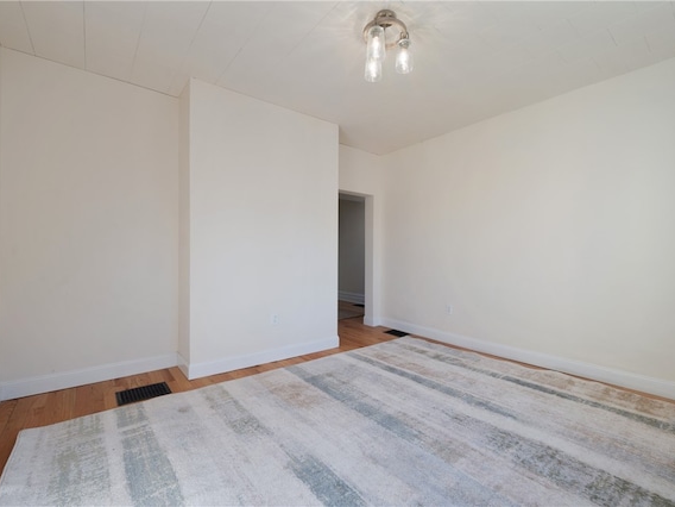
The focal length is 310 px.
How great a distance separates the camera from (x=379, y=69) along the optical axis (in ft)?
6.97

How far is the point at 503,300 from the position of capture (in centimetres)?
353

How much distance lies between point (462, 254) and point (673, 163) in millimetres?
2020

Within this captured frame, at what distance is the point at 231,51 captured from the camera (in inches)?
98.9

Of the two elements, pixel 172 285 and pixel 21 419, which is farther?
pixel 172 285

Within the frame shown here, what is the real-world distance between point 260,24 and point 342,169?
2597 millimetres

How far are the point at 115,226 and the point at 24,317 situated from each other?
0.97 metres

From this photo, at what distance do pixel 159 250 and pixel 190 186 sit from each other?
77 centimetres

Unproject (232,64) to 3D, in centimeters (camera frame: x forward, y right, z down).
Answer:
(269, -88, -160)

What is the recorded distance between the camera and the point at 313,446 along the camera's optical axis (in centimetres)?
187

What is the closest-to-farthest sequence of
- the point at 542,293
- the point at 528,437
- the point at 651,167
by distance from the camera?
the point at 528,437 → the point at 651,167 → the point at 542,293

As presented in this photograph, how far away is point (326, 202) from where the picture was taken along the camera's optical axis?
3.89 meters

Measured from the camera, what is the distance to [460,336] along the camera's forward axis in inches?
155

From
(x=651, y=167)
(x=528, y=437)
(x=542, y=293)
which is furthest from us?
(x=542, y=293)

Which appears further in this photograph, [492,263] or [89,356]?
[492,263]

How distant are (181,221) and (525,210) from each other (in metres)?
3.64

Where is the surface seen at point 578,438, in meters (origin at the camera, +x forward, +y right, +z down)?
(1.92, 1.54, 1.17)

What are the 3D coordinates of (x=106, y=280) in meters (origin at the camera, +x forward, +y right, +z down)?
(2.95, -2.10, 0.24)

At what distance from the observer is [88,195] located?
9.39 ft

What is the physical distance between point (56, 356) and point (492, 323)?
4.31 metres

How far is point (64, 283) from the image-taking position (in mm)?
2778

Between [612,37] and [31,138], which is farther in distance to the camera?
[31,138]

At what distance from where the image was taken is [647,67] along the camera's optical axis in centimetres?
255
